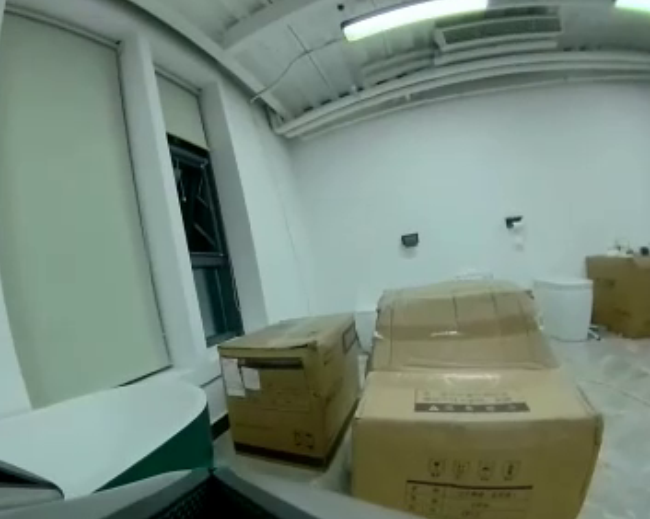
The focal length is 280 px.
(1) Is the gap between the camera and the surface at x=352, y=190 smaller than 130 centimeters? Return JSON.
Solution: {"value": false}
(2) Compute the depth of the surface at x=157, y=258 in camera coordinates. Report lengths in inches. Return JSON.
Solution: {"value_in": 47.4}
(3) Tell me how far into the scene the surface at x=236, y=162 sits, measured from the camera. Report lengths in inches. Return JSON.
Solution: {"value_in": 78.3}
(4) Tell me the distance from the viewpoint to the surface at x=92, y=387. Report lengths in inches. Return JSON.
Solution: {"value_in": 29.5}
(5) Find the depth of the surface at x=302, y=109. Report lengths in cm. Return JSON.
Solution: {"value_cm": 321.8}
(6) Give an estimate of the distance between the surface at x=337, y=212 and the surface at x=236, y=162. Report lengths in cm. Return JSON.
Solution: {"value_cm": 135.4}
